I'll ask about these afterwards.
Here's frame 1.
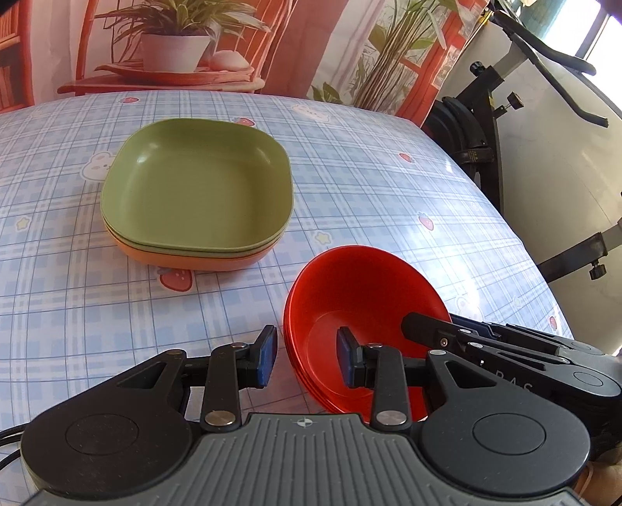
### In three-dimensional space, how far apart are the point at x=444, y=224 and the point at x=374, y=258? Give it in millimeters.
227

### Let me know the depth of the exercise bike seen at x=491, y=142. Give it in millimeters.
689

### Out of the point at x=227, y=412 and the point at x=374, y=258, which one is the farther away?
point at x=374, y=258

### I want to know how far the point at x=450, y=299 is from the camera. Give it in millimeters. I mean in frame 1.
281

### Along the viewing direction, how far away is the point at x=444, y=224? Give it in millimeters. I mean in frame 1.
363

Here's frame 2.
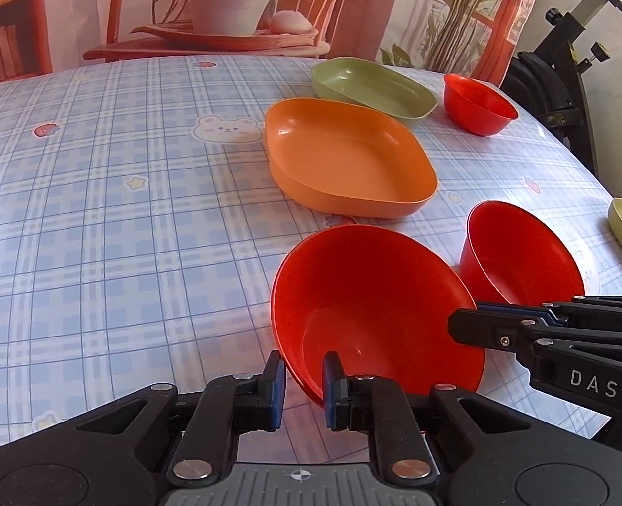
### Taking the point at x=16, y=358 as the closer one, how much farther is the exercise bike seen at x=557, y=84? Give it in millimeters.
603

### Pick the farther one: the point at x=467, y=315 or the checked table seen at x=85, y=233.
checked table seen at x=85, y=233

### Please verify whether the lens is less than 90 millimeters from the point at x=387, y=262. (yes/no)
no

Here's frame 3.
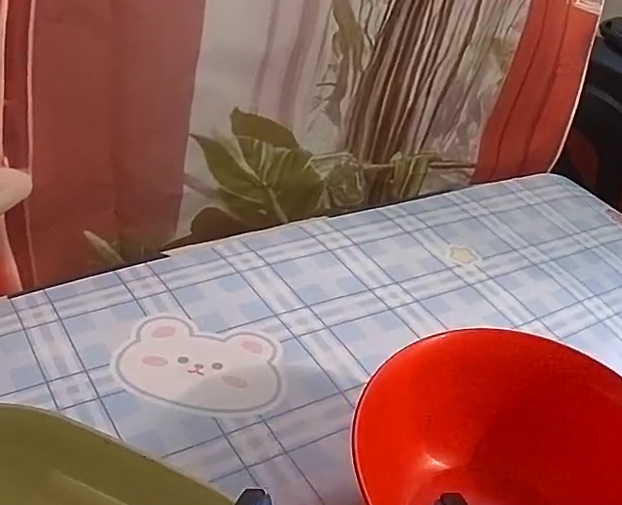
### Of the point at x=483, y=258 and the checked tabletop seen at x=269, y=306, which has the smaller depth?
checked tabletop seen at x=269, y=306

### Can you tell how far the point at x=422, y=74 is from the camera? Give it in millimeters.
558

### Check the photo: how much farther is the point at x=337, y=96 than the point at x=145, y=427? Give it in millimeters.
293

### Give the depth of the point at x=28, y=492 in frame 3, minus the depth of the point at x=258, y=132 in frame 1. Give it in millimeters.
-60

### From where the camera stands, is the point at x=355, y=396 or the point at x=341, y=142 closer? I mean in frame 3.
point at x=355, y=396

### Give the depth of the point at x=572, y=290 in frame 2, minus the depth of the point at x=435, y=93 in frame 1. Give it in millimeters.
-449

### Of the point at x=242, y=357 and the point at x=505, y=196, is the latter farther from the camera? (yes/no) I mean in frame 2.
yes

